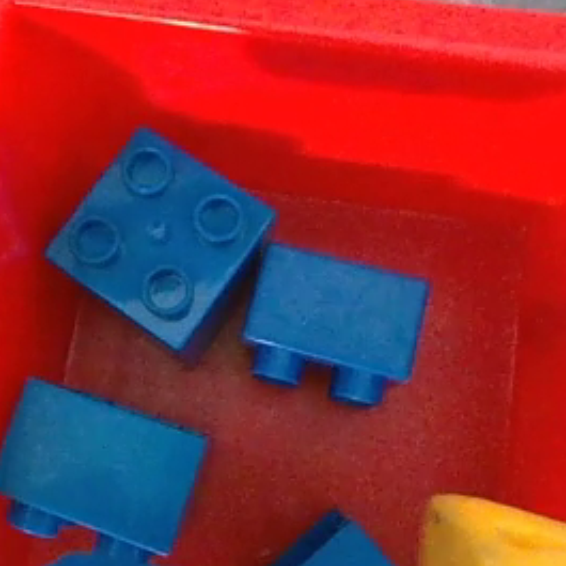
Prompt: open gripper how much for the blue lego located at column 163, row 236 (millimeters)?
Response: around 32 millimeters

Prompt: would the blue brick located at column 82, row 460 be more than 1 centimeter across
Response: yes

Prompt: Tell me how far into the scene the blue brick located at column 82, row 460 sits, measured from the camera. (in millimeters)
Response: around 137 millimeters

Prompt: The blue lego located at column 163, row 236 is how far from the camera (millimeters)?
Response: around 150 millimeters

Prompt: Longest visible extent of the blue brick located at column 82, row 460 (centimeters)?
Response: around 3.2 centimeters

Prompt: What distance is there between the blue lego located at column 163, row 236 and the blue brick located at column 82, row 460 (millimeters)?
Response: around 41 millimeters

